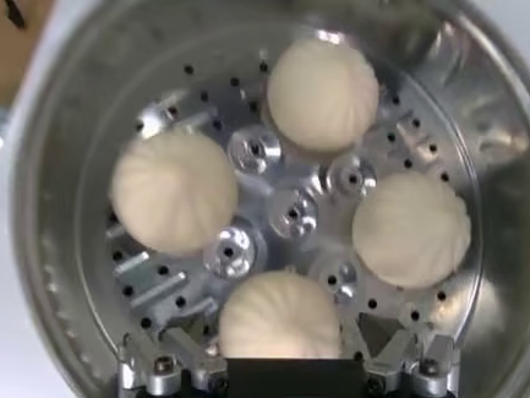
Give your best guess for how wide the placed bun @ x=174, y=176 is. 7.4 cm.
